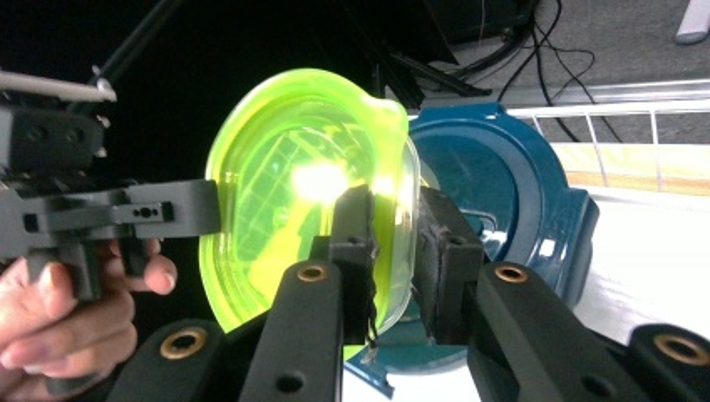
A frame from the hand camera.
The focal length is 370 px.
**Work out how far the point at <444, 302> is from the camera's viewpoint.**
7.6cm

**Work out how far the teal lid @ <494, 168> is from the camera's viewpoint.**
17.5cm

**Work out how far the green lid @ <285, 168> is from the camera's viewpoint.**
14.3cm

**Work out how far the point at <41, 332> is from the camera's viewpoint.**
18.1cm

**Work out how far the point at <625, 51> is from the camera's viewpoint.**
121.9cm

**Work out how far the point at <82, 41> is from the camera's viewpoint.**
91.3cm

